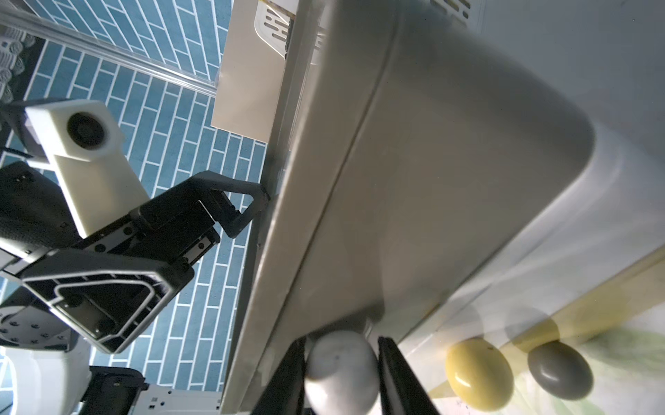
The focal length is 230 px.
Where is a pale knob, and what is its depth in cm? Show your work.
Pixel: (342, 370)
Edges: (306, 372), (378, 372)
Size in the image = 378 - 306 = 72 px
Real size ≈ 2.5 cm
Distance from the camera = focal length × real size / size in the image = 230 × 2.5 / 72 = 8.0 cm
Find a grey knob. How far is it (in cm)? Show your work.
Pixel: (559, 370)
Edges: (543, 388), (579, 353)
Size in the image = √((579 - 543)² + (388 - 353)²) = 50 px
Real size ≈ 2.8 cm
Distance from the camera = focal length × real size / size in the image = 230 × 2.8 / 50 = 12.9 cm
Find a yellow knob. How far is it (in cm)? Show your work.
Pixel: (478, 373)
Edges: (451, 388), (508, 362)
Size in the image = √((508 - 451)² + (388 - 362)²) = 63 px
Real size ≈ 2.8 cm
Distance from the camera = focal length × real size / size in the image = 230 × 2.8 / 63 = 10.2 cm
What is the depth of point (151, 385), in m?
0.39
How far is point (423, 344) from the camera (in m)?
0.11
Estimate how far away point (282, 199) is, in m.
0.05
